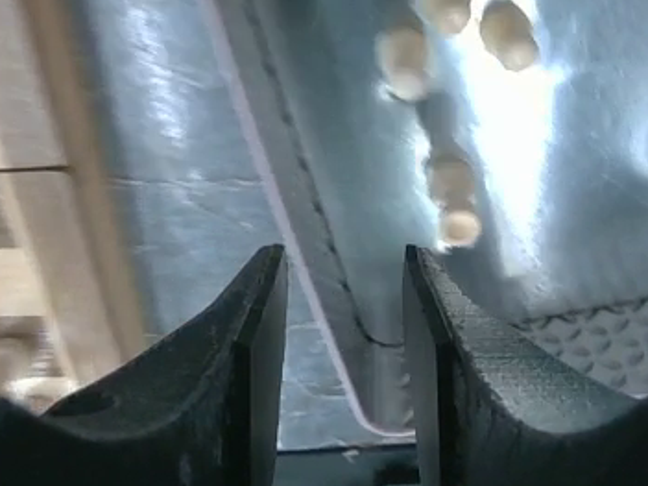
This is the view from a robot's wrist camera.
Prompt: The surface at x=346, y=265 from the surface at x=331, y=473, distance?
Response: approximately 11.7 cm

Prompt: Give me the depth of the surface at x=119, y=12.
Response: approximately 22.4 cm

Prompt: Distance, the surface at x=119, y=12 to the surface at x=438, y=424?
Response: approximately 18.3 cm

